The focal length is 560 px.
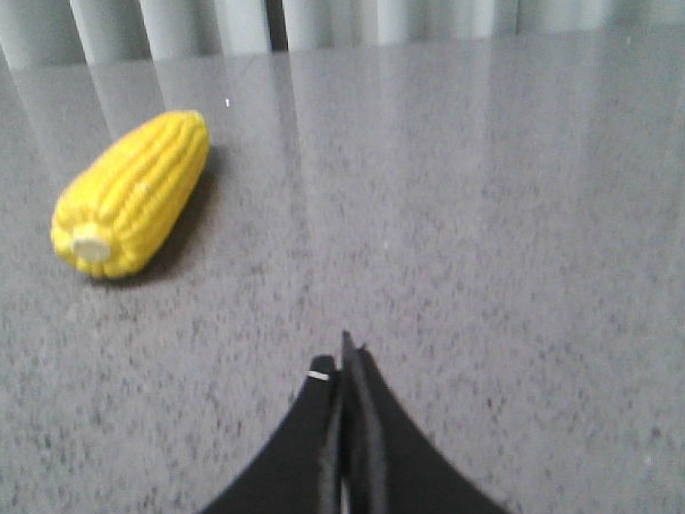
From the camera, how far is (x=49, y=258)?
0.986 ft

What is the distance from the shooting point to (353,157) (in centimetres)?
39.0

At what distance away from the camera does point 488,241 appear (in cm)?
28.3

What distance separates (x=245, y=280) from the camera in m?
0.27

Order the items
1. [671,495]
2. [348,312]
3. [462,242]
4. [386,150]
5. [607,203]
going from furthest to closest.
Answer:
[386,150] → [607,203] → [462,242] → [348,312] → [671,495]

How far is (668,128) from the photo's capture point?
0.39 metres

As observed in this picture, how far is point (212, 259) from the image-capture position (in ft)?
0.94

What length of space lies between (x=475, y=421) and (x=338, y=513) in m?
0.13

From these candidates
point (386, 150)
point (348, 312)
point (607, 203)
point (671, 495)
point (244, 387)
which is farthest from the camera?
point (386, 150)

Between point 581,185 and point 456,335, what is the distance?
0.16m

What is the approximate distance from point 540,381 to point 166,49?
0.67 metres

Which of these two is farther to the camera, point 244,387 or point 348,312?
point 348,312

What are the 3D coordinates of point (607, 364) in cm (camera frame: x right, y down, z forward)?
(9.6, 3.9, 20.6)

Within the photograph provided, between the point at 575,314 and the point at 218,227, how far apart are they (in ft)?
0.62

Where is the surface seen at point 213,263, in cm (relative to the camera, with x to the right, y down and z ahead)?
(-6.6, 0.3, 28.4)

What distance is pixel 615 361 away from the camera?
0.21 meters

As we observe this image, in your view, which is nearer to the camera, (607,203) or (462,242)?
(462,242)

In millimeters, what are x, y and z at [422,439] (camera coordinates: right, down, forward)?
(11, 26, 81)

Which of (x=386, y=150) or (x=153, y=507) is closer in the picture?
(x=153, y=507)

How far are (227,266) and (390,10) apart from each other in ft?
1.66

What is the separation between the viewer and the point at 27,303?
10.44 inches

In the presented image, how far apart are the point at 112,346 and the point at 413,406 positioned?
0.13 meters

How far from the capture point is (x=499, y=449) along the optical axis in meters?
0.18
